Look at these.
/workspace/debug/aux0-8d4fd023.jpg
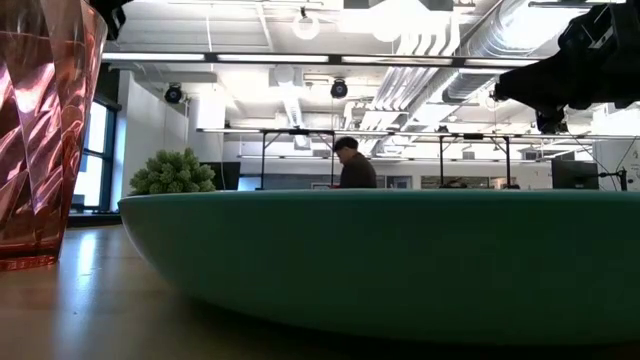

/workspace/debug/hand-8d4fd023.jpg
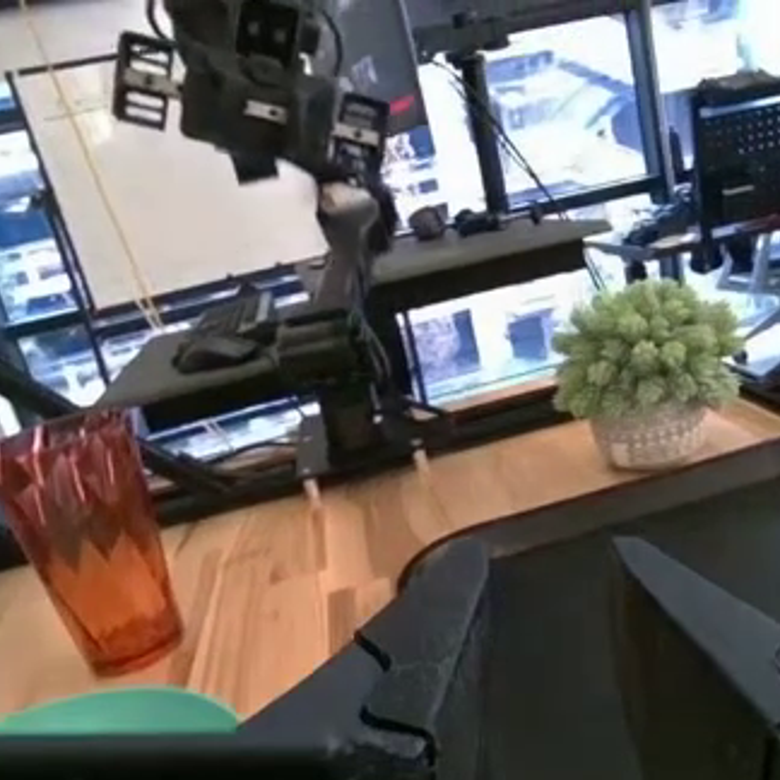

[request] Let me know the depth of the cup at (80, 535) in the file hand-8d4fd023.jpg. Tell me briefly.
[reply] About 0.481 m.
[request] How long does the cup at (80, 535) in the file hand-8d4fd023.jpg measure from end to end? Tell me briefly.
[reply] 0.173 m.
